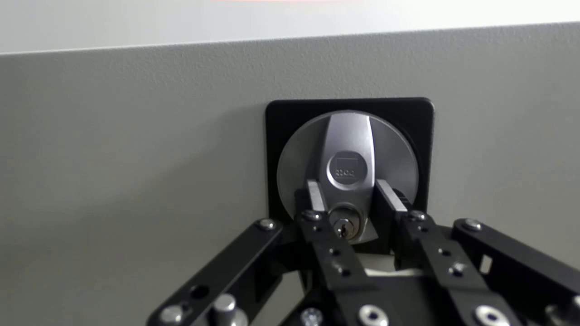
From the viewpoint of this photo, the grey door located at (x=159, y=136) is 8.1 in away.
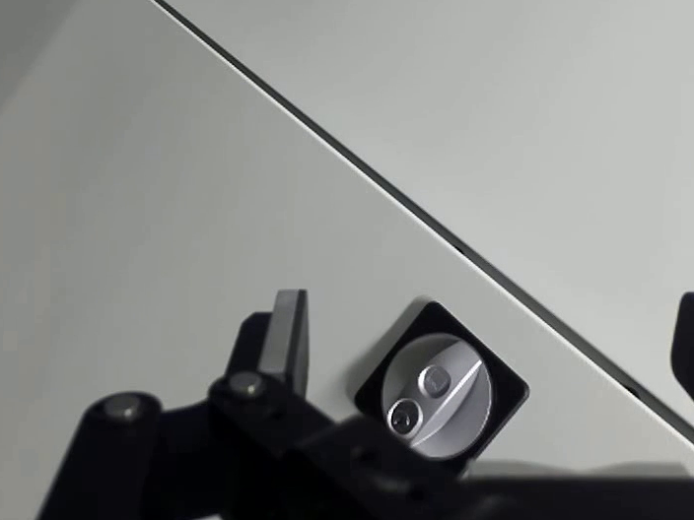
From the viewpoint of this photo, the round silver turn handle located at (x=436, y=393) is 15.7 in away.
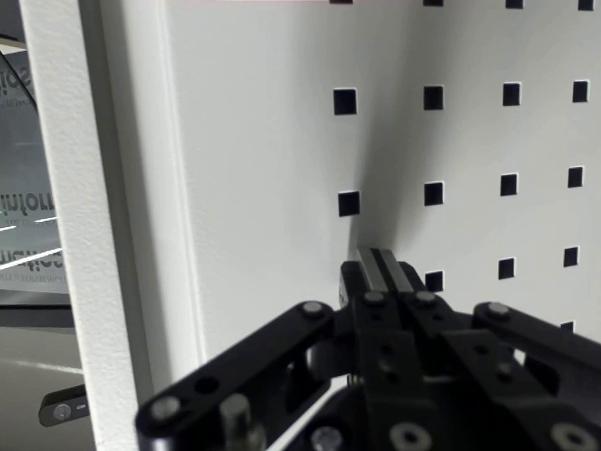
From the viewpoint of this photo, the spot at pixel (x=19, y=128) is 82.0 in away.
